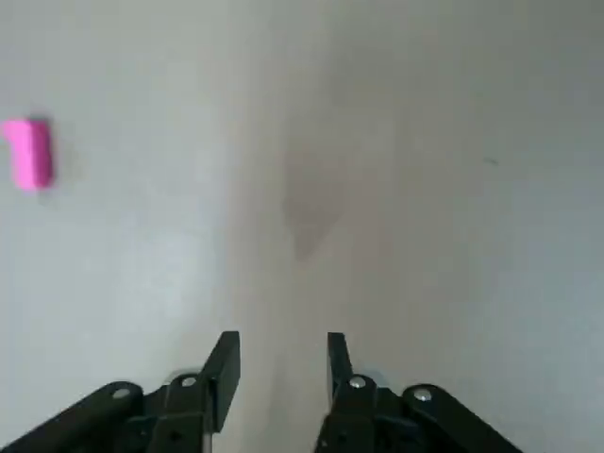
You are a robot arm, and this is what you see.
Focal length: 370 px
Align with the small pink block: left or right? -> left
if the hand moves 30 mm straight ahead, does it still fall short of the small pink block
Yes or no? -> yes
